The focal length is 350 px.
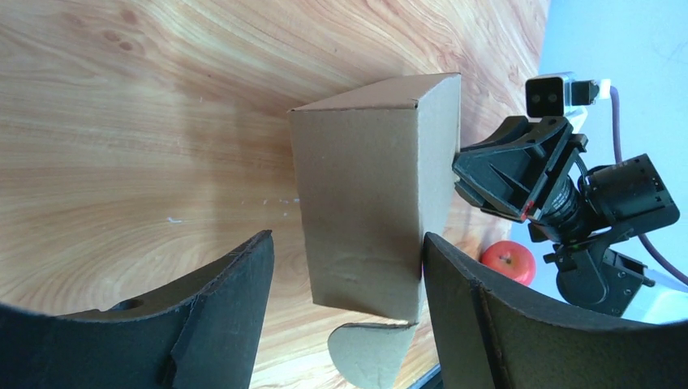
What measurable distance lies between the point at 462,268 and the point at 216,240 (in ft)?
0.418

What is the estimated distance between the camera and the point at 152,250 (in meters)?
0.155

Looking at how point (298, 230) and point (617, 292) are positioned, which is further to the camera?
point (617, 292)

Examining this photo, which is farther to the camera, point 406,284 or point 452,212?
point 452,212

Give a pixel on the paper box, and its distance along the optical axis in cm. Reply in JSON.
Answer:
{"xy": [365, 194], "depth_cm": 12.9}

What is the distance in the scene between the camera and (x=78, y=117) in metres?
0.127

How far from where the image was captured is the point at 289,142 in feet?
0.682

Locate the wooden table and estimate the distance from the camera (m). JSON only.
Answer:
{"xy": [122, 146], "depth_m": 0.139}

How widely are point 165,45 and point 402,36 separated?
7.74 inches

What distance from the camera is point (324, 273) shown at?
14.5 centimetres

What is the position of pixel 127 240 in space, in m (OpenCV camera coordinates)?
(-0.094, 0.018, 0.146)

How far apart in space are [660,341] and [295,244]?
198 millimetres

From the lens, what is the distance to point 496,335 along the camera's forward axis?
0.075m

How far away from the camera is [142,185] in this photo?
0.148m

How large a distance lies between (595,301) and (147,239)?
0.385m

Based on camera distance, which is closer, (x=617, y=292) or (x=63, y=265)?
(x=63, y=265)

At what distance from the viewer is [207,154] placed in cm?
16.9

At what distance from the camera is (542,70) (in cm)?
71.1

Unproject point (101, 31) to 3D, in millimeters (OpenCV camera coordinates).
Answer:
(-92, -62, 129)
